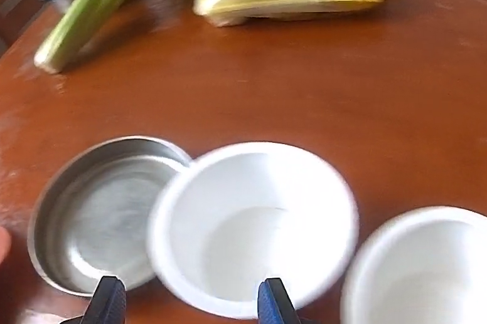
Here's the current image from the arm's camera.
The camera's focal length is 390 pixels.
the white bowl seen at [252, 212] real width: 11cm
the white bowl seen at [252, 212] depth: 26cm
